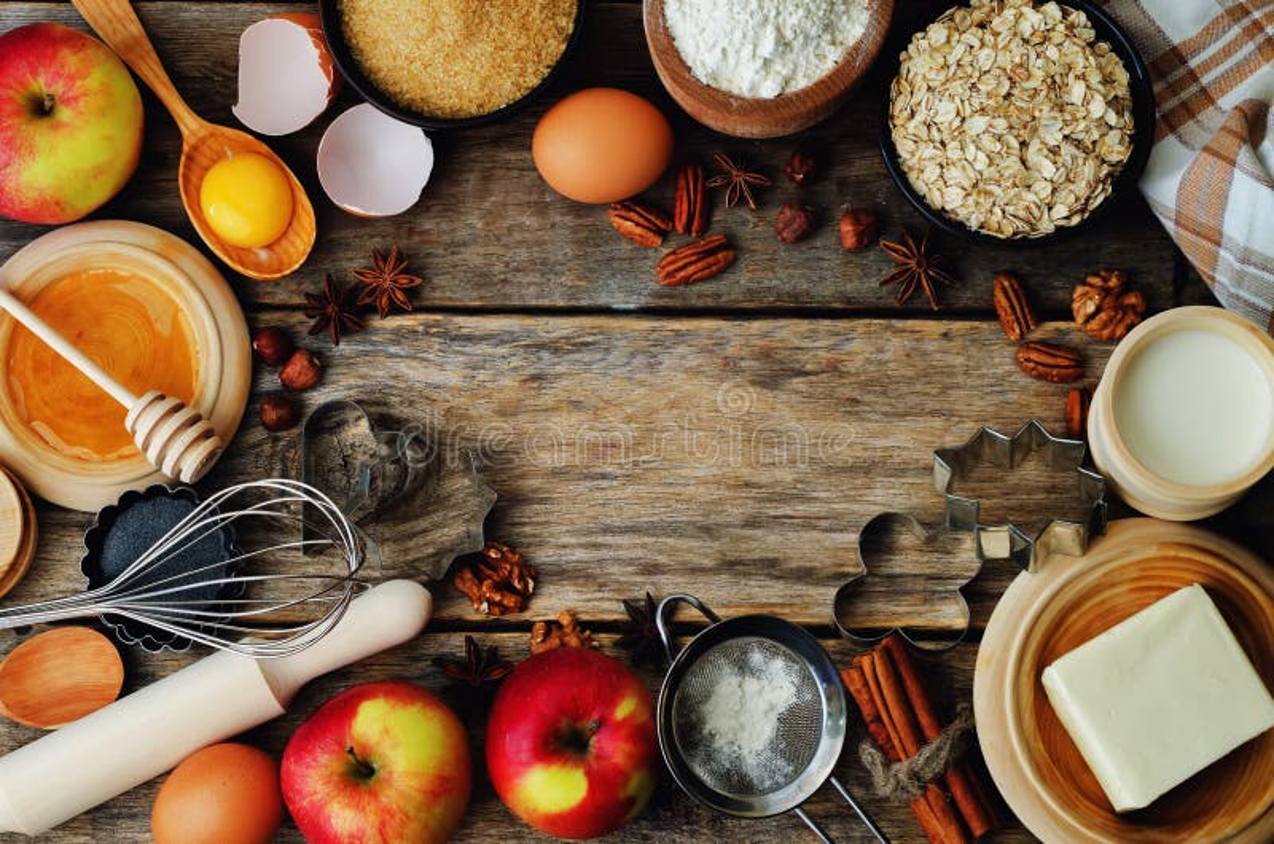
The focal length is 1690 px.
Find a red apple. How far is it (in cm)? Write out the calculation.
Location: (572, 742)
Endpoints: (561, 648), (585, 836)
Size in pixels = sqrt((585 - 561)**2 + (836 - 648)**2) = 190 px
True size ~ 7.3 cm
Distance from the camera = focal length * true size / size in pixels = 1690 * 7.3 / 190 = 64.9 cm
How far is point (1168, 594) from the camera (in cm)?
66.5
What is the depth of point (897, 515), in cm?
69.8
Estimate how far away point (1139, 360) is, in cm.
65.8
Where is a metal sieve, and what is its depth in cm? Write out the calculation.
Location: (782, 726)
Endpoints: (677, 596), (830, 841)
Size in pixels = sqrt((830 - 677)**2 + (841 - 596)**2) = 289 px
True size ~ 11.3 cm
Distance from the camera = focal length * true size / size in pixels = 1690 * 11.3 / 289 = 66.1 cm
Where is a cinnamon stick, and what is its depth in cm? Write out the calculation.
Location: (930, 731)
Endpoints: (889, 637), (986, 833)
Size in pixels = sqrt((986 - 889)**2 + (833 - 637)**2) = 219 px
True size ~ 8.7 cm
Distance from the camera = focal length * true size / size in pixels = 1690 * 8.7 / 219 = 67.1 cm
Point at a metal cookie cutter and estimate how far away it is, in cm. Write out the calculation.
Location: (1008, 461)
Endpoints: (934, 462), (1104, 526)
Size in pixels = sqrt((1104 - 934)**2 + (526 - 462)**2) = 182 px
True size ~ 7.4 cm
Distance from the camera = focal length * true size / size in pixels = 1690 * 7.4 / 182 = 68.7 cm
